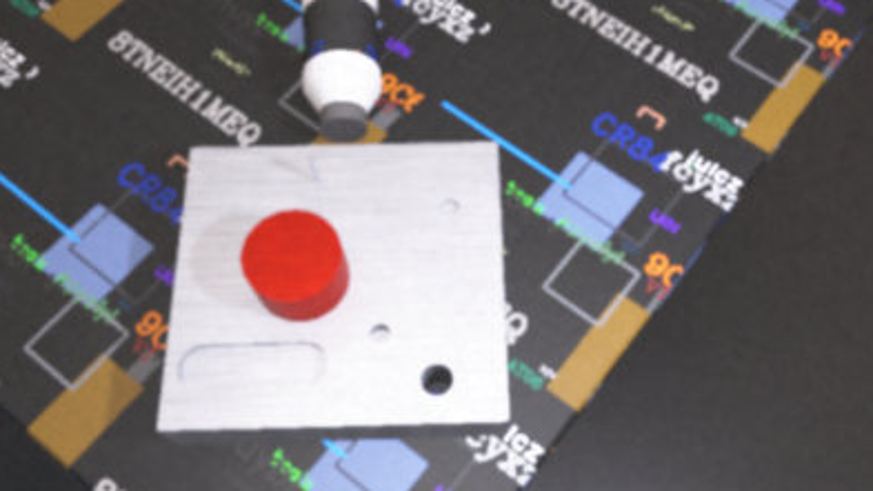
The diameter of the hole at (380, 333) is 12 millimetres.
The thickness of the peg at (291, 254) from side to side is 54 millimetres.
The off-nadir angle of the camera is 25°.
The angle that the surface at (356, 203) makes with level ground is 0°.
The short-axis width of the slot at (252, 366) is 27 millimetres.
